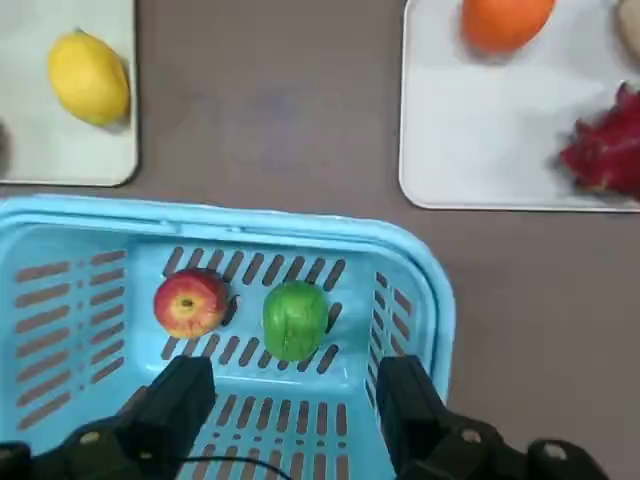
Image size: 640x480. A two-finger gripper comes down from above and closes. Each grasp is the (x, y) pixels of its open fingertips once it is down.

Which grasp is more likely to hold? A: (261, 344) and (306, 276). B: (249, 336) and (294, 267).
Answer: A

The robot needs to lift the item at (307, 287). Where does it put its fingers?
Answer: [[259, 314], [333, 312]]

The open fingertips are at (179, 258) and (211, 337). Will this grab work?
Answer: Yes

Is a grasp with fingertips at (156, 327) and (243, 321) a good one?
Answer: No

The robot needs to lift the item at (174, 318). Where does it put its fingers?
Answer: [[194, 339], [195, 256]]

